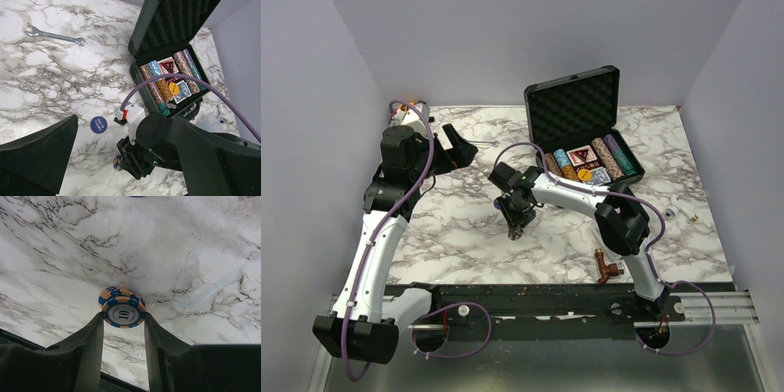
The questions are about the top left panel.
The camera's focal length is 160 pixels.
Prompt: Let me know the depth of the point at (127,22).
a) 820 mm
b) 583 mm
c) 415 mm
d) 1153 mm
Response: b) 583 mm

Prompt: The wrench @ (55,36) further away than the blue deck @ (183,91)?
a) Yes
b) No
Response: b) No

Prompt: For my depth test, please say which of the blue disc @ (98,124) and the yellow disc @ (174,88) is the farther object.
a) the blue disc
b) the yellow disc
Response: b) the yellow disc

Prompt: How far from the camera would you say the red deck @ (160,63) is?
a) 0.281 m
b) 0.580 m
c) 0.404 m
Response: b) 0.580 m

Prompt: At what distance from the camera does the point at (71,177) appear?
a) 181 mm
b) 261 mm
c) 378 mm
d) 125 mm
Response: c) 378 mm

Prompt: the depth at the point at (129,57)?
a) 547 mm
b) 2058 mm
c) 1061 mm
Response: a) 547 mm

